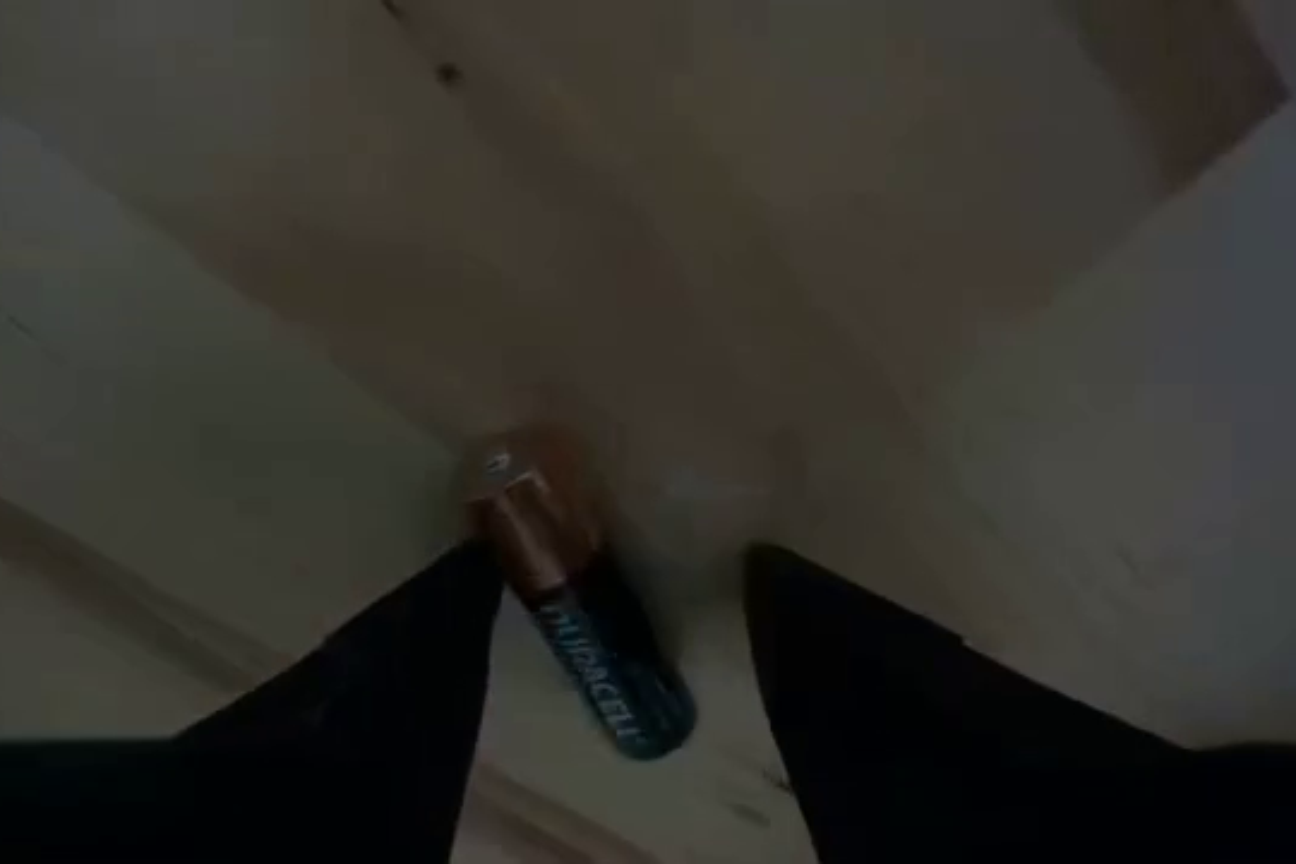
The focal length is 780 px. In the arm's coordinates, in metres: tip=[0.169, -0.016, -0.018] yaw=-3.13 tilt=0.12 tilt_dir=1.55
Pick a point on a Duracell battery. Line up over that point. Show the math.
Duracell battery: at (536, 517)
Going straight down, the gripper lands at: (620, 568)
Error right in the picture: about -0.011 m
Error up in the picture: about 0.015 m
Picture right, in the arm's axes = (cos(yaw), sin(yaw)) = (cos(-3.13), sin(-3.13)) = (-1.000, -0.012)
Picture up, in the arm's axes = (-sin(yaw), cos(yaw)) = (0.012, -1.000)
Move = error right * picture right + error up * picture up = -0.011 * (-1.000, -0.012) + 0.015 * (0.012, -1.000) = (0.011, -0.015) m
Target = tip + move = (0.169, -0.016) + (0.011, -0.015) = (0.180, -0.031) m
Distance to move = sqrt(0.011^2 + (-0.015)^2) = 0.019 m
Already lined up (within 0.02 m)? 0.019 < 0.02, so yes
